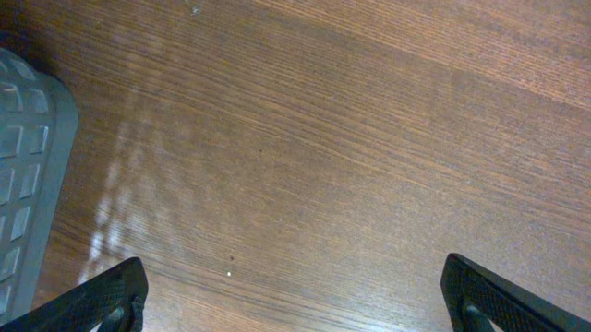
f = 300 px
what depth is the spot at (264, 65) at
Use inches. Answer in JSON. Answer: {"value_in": 10}
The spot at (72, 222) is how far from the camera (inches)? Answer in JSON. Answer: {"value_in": 11}
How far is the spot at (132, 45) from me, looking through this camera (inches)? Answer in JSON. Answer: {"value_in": 10}
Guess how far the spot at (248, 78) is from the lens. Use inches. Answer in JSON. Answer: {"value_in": 10}
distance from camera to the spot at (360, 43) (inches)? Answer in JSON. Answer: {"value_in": 10}
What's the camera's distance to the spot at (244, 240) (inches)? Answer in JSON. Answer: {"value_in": 11}
